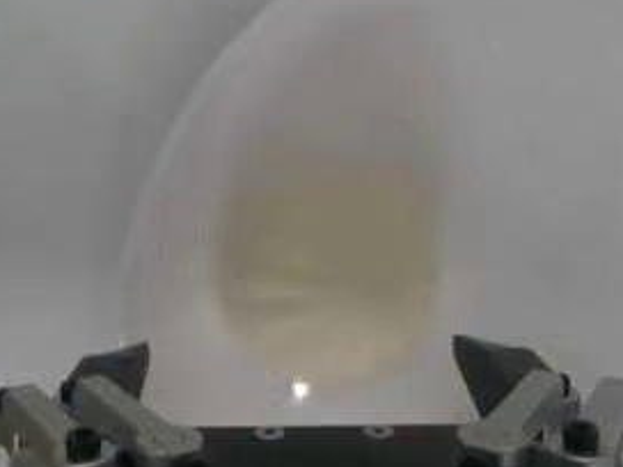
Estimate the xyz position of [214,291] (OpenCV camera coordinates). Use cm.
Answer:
(-3.5, 2.0, 26.6)

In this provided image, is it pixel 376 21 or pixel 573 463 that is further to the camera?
pixel 376 21

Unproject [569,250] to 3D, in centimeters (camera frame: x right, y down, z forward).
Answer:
(10.1, 0.6, 30.4)

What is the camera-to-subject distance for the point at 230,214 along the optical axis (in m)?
0.262

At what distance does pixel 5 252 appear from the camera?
260mm

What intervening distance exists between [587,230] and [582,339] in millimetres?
44

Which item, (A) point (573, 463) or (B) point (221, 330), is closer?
(A) point (573, 463)

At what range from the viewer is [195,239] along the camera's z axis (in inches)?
10.14

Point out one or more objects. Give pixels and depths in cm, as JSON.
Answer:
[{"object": "baozi", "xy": [324, 264], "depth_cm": 27.9}]

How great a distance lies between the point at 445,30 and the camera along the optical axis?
273 millimetres

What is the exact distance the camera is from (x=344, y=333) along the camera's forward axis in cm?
28.6

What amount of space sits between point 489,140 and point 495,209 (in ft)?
0.087

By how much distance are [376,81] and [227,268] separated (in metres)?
0.086

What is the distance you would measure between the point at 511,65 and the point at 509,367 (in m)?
0.131

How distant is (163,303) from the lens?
257 millimetres

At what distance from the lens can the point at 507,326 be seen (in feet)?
0.989

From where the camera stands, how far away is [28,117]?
0.843 feet

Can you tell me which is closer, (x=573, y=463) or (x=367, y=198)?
(x=573, y=463)
